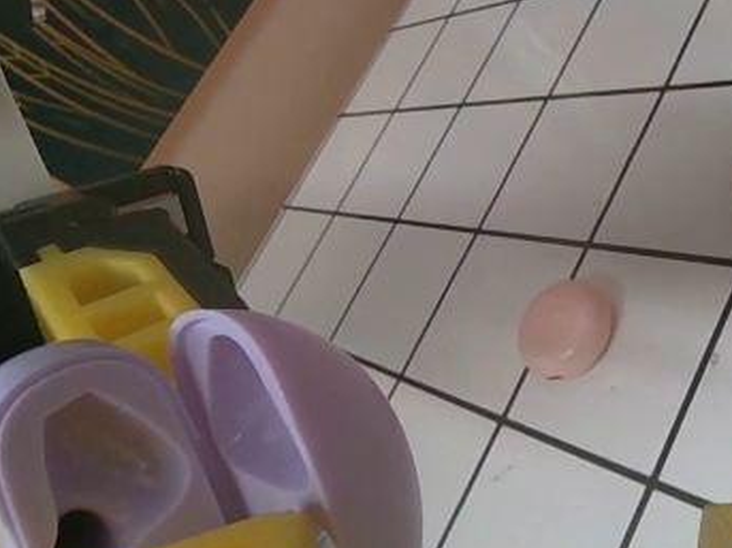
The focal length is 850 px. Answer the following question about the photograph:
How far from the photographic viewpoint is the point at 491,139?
0.559 meters

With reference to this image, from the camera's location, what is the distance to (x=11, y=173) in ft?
0.560

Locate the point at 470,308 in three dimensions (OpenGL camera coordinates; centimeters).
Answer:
(6.0, -1.9, -48.0)

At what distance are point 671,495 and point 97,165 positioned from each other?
606 mm

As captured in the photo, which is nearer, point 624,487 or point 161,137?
point 624,487

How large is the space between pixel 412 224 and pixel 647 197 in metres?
0.205

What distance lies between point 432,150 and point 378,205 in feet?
0.195

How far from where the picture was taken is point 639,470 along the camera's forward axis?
333mm

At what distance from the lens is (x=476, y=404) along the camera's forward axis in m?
0.435

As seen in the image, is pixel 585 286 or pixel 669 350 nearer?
pixel 669 350

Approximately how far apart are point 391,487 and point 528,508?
292mm

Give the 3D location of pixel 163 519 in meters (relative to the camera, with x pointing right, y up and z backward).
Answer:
(-0.023, -0.028, -0.102)

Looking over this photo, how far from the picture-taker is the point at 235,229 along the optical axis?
828 mm

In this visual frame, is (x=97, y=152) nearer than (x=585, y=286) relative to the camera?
No

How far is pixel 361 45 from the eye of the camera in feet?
2.841

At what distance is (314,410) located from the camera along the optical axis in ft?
0.306

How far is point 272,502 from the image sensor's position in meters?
0.100
